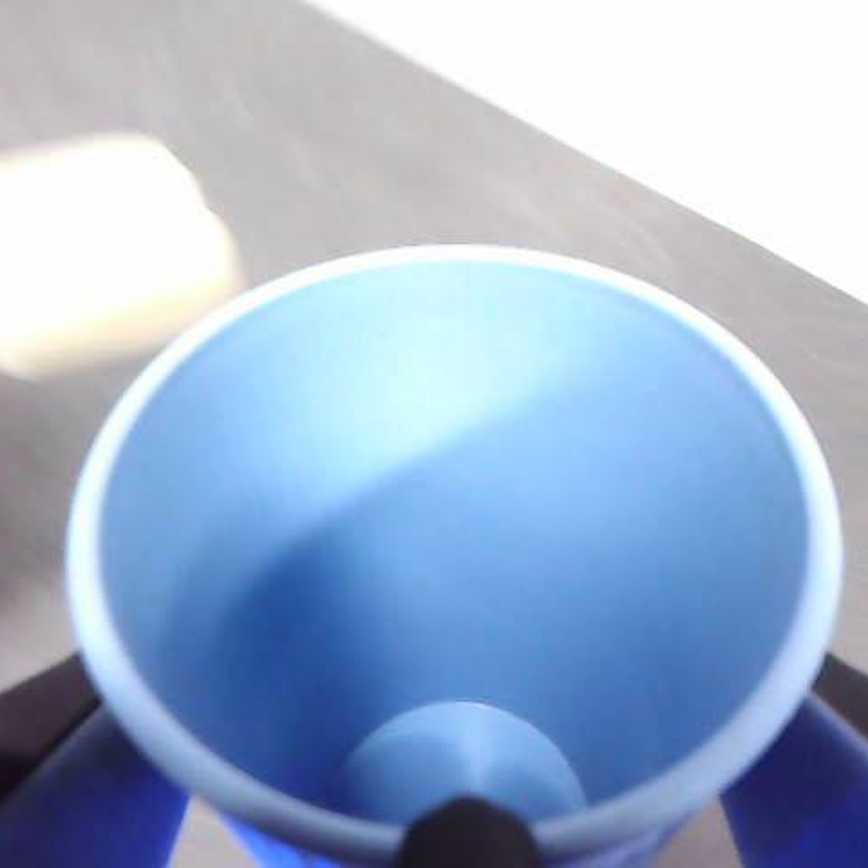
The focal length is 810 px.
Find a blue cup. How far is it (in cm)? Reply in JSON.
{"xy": [460, 543], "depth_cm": 13.9}
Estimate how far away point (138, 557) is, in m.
0.09
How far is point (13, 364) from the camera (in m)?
0.43
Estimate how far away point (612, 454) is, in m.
0.12
